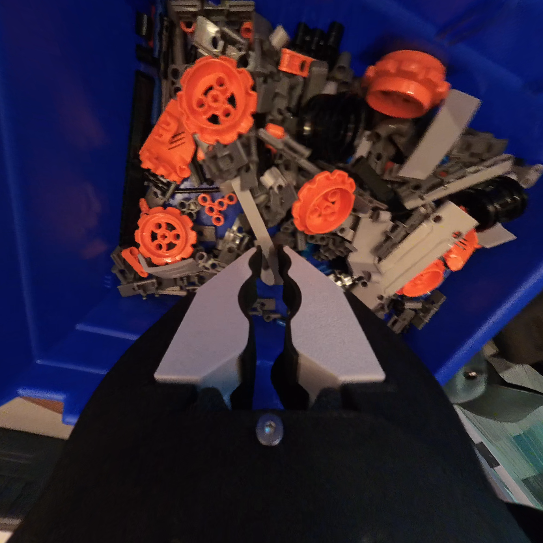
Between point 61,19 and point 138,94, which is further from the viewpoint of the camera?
point 138,94

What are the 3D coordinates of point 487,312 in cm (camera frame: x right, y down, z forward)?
(15.8, 3.0, 16.6)

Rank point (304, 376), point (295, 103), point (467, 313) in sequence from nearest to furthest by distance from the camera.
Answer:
point (304, 376) < point (295, 103) < point (467, 313)

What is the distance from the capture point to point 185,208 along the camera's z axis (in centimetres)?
15.6

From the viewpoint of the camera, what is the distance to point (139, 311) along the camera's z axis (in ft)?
0.552

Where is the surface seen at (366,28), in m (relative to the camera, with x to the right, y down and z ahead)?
(0.041, -0.105, 0.098)

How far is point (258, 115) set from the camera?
0.398ft

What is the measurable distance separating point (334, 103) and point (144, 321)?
177mm

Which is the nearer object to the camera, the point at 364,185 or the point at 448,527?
the point at 448,527

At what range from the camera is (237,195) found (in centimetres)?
13.6

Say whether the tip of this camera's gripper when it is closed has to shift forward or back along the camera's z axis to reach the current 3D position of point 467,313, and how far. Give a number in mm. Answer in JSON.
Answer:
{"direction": "forward", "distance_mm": 27}

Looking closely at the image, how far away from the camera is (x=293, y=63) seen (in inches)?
4.47

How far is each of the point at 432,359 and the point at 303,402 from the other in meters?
0.130

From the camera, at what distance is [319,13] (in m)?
0.099

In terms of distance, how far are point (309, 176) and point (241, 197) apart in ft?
0.135

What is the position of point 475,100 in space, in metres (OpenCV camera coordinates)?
(0.100, -0.084, 0.112)

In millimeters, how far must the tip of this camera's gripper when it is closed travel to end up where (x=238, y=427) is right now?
114

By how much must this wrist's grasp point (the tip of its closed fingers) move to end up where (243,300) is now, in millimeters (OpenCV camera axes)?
(-12, 27, -59)

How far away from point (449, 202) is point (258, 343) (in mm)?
165

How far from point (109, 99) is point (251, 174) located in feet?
0.253

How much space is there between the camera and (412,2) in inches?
3.24

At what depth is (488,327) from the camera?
0.165 metres

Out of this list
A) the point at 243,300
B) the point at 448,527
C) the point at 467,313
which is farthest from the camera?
the point at 467,313

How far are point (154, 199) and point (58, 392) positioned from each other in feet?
0.393

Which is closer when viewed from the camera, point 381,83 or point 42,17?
point 42,17

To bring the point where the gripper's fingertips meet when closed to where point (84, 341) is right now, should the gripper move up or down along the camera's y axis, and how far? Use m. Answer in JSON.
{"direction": "down", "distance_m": 0.058}

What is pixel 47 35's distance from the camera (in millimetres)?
79
